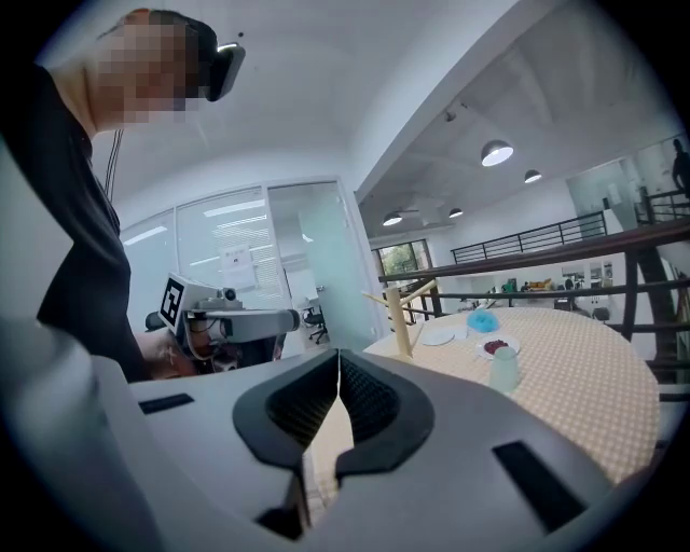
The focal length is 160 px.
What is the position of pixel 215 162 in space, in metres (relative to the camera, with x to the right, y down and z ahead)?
(-1.526, -1.330, 1.450)

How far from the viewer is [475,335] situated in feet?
1.67

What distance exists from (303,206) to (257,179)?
2.356 feet

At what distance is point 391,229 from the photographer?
508.5 cm

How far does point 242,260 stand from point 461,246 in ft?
23.41

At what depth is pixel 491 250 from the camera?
186.67 inches

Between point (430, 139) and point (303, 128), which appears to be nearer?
point (303, 128)

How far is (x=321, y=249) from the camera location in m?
2.30

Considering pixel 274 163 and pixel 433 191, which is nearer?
pixel 274 163

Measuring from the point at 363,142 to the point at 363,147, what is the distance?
52 millimetres

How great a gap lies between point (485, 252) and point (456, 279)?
1.65m

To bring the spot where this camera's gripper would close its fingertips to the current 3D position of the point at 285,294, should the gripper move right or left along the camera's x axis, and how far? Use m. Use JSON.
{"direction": "left", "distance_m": 0.585}

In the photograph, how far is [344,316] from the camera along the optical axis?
88.25 inches

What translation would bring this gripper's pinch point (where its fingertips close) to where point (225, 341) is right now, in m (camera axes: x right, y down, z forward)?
(-0.124, 0.026, 0.048)

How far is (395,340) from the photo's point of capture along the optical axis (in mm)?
738

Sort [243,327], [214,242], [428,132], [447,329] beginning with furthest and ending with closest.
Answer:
[428,132]
[214,242]
[447,329]
[243,327]

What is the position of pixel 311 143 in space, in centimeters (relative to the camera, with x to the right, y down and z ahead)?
(-41.0, -174.4, 186.4)

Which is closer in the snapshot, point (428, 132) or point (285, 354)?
point (285, 354)

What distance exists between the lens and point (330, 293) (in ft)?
7.70

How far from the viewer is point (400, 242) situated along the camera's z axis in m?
5.86

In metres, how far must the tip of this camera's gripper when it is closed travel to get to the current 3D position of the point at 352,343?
2.34

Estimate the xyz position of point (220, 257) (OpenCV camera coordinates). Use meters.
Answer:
(-1.259, -0.156, 1.472)

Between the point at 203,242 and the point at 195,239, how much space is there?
9.9cm

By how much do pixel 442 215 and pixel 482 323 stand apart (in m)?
5.92

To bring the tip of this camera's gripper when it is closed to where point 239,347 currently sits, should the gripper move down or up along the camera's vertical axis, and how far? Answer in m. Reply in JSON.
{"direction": "down", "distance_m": 0.048}

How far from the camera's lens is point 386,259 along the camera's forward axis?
593.5 cm

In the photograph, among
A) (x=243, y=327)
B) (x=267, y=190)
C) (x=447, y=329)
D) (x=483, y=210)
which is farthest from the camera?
(x=483, y=210)
